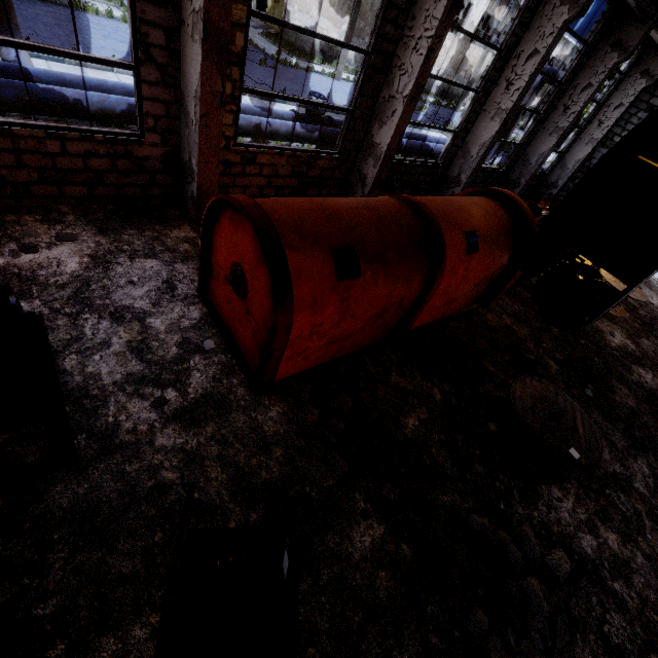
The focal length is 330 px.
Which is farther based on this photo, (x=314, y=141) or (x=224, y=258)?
(x=314, y=141)

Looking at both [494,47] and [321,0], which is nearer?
[494,47]

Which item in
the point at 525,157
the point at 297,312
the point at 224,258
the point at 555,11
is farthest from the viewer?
the point at 525,157

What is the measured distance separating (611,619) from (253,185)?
935 cm

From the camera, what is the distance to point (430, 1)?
20.9ft

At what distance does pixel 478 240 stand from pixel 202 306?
5.02m

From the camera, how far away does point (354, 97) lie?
24.5 feet

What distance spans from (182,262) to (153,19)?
346 centimetres

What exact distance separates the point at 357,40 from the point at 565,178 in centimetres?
2384

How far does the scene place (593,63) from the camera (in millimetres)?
11250

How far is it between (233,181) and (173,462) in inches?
233

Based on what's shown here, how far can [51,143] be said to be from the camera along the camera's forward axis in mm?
5078

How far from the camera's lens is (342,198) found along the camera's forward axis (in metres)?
4.80

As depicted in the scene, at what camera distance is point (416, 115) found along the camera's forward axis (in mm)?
26297

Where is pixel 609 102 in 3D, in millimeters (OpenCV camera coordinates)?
(12128, -9814, 14242)

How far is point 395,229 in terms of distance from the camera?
4754 mm

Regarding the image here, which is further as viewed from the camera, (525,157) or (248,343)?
(525,157)

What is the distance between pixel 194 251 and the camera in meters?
6.20

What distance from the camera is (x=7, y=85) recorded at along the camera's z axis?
6594mm

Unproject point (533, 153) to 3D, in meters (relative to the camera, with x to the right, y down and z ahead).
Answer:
(8.20, -7.04, 13.22)

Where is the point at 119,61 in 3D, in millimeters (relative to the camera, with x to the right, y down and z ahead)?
(-3105, -3975, 4883)

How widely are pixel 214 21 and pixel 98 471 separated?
5833 millimetres

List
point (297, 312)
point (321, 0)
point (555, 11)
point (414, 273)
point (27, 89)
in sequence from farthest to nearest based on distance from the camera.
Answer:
point (321, 0), point (555, 11), point (27, 89), point (414, 273), point (297, 312)
